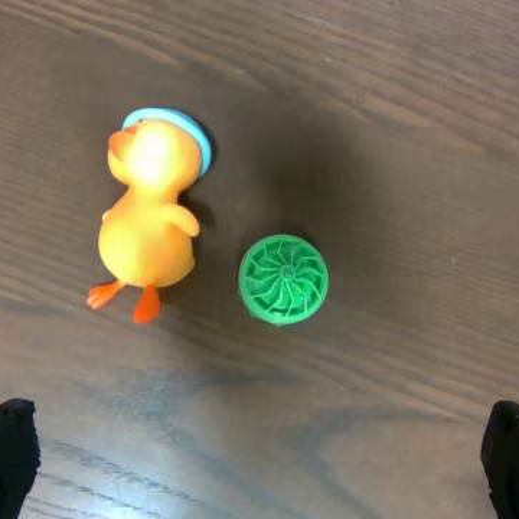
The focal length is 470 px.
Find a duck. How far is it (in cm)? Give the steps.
Location: (159, 153)
Endpoints: (136, 322), (165, 109)
Size in the image = √((165 − 136)² + (322 − 109)²) = 215 px
Real size ≈ 11.9 cm
Depth = focal length × real size / size in the image = 470 × 11.9 / 215 = 26.0 cm
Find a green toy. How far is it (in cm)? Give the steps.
Location: (284, 268)
Endpoints: (283, 235), (283, 325)
Size in the image = 325 − 235 = 90 px
Real size ≈ 5.1 cm
Depth = focal length × real size / size in the image = 470 × 5.1 / 90 = 26.6 cm
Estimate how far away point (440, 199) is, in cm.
31.8
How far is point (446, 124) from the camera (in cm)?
33.3
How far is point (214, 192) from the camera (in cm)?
30.2
